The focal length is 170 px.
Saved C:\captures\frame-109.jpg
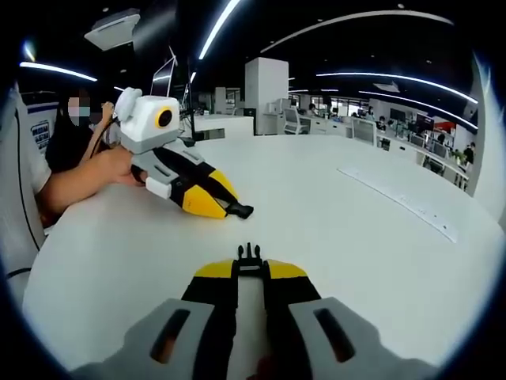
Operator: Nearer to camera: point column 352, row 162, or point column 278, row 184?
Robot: Point column 278, row 184.
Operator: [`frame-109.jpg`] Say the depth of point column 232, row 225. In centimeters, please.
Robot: 18.1 cm.
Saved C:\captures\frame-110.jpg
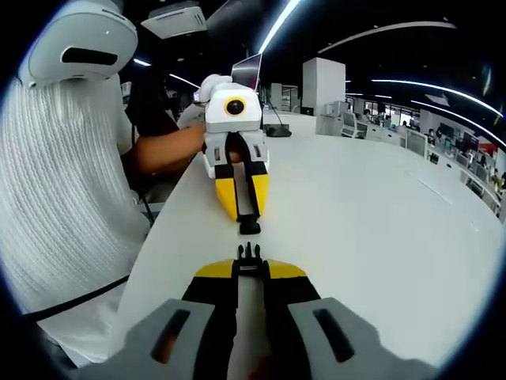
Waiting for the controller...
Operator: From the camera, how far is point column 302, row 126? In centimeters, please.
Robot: 202.4 cm.
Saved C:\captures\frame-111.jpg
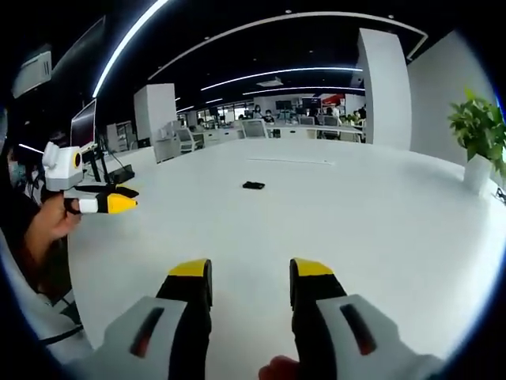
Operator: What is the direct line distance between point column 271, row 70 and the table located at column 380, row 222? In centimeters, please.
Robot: 513.1 cm.
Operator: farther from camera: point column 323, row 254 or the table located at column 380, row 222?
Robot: The table located at column 380, row 222.
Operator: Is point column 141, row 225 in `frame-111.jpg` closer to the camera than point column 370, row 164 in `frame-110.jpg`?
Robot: Yep.
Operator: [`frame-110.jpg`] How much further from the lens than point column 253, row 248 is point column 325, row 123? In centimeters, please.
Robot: 383.7 cm.
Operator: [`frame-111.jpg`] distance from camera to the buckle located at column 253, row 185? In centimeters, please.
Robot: 33.3 cm.
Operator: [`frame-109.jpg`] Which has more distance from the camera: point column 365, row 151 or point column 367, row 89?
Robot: Point column 367, row 89.
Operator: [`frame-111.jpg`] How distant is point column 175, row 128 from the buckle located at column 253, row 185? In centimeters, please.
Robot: 422.1 cm.
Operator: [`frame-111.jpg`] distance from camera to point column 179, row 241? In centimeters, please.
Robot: 19.6 cm.
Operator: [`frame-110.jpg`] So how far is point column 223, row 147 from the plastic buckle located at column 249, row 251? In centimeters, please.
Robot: 14.3 cm.
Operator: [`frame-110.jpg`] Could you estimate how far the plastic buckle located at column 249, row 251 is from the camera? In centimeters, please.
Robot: 13.9 cm.
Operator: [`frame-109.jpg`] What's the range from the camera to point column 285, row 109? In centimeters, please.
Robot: 337.1 cm.
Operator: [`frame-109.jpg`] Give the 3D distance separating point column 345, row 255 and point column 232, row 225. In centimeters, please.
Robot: 12.3 cm.
